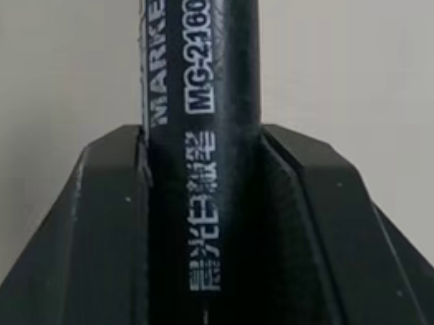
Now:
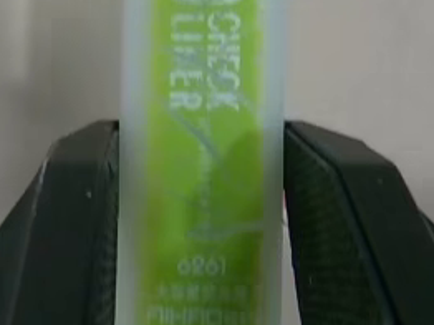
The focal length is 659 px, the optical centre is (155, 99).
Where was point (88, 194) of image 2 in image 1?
on the gripper
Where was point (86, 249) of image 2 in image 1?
on the gripper
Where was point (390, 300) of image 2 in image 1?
on the gripper
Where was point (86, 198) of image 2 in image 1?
on the gripper
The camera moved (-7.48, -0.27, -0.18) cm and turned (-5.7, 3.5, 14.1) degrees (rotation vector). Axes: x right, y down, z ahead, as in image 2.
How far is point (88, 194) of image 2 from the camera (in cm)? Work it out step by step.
Same point in image 1: it moves with the camera, so can't triangulate
Estimated depth ~ 7.2 cm
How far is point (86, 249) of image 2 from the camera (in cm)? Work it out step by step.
Same point in image 1: it moves with the camera, so can't triangulate
Estimated depth ~ 6.7 cm
